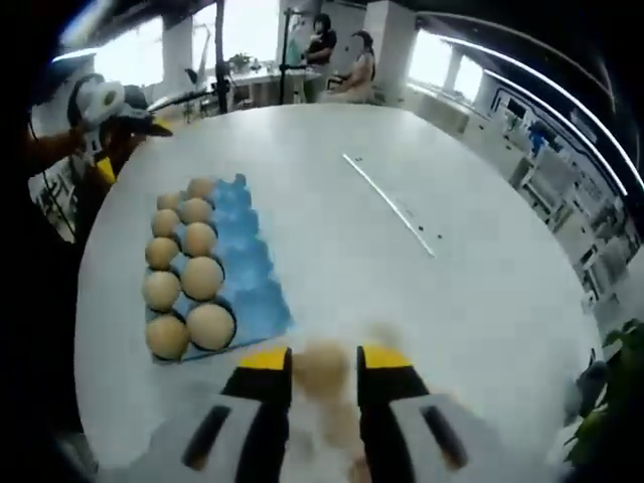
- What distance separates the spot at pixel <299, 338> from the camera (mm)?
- 158 mm
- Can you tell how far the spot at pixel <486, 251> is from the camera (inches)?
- 11.3 in
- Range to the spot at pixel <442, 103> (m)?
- 2.067 m
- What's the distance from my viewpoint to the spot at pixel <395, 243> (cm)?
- 27.5 cm
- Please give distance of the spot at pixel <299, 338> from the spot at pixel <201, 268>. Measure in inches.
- 4.1 in
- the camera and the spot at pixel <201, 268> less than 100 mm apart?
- Nope
